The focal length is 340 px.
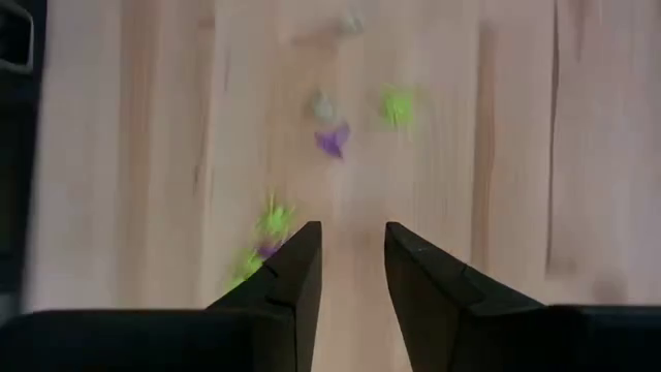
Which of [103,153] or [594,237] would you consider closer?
[594,237]

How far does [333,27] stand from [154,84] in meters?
0.134

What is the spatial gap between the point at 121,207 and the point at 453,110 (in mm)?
240

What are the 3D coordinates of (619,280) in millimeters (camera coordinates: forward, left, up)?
(191, -168, -55)

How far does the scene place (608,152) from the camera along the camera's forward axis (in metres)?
0.194

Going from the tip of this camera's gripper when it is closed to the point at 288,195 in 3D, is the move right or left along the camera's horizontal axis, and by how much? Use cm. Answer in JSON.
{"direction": "left", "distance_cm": 3.7}

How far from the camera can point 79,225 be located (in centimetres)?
24.8

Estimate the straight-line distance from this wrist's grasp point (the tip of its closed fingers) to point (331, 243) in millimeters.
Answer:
111

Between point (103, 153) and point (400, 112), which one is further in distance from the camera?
point (103, 153)

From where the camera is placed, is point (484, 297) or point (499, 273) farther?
point (499, 273)

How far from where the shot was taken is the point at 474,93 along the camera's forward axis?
206 mm

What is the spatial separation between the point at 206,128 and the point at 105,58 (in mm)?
98

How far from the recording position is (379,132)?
0.215m

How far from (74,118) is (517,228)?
0.319 metres

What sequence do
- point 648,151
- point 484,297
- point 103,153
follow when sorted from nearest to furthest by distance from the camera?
1. point 484,297
2. point 648,151
3. point 103,153

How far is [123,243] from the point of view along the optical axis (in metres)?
0.242

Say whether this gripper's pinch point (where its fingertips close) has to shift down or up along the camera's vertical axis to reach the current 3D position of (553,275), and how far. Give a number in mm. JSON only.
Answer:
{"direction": "down", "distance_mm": 35}

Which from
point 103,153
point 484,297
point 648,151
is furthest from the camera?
point 103,153

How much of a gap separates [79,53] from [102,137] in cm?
6.9

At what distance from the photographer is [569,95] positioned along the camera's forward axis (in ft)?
0.649

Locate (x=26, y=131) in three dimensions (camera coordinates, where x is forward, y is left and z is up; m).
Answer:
(0.252, 0.229, 0.040)

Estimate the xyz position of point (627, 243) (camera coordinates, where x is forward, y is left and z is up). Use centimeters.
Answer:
(19.1, -17.3, -3.4)

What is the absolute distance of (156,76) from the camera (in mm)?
241

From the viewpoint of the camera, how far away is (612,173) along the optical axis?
0.193 metres

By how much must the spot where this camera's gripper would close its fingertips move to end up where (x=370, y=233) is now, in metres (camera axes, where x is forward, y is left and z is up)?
(0.105, -0.016, -0.012)

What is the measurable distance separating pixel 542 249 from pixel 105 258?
29.5 cm

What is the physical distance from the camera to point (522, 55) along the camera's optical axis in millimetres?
202
